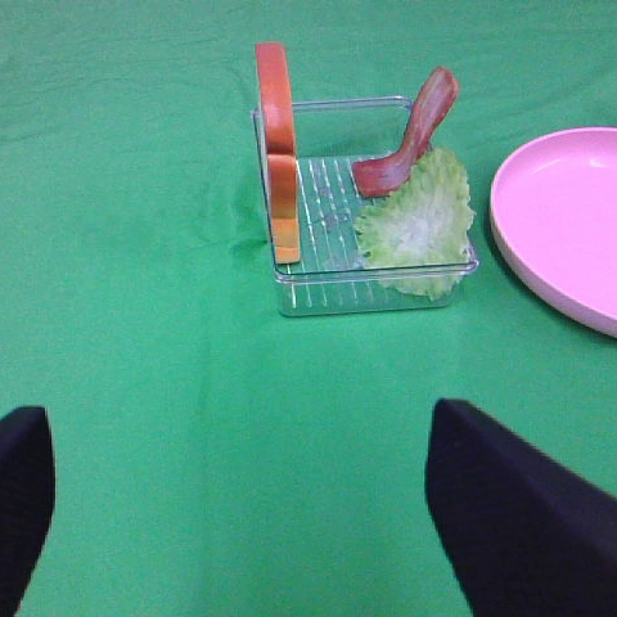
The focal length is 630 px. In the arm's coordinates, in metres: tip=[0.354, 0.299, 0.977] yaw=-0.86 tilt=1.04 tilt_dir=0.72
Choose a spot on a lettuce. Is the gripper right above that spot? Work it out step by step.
Lettuce: pixel (418, 225)
Going straight down, the gripper lands: below the image
Error right in the image ≈ 0.139 m
Error up in the image ≈ 0.281 m
Image right, in the arm's axes = (cos(yaw), sin(yaw)) = (cos(-0.86), sin(-0.86)) = (0.652, -0.758)
Image up, in the arm's axes = (-sin(yaw), cos(yaw)) = (0.758, 0.652)
Move = error right × image right + error up × image up = 0.139 × (0.652, -0.758) + 0.281 × (0.758, 0.652) = (0.304, 0.078) m
Target = tip + move = (0.354, 0.299) + (0.304, 0.078) = (0.658, 0.377) m
Distance to move = √(0.304² + 0.078²) = 0.314 m
Lined up (within 0.02 m)? 0.314 ≥ 0.02, so no
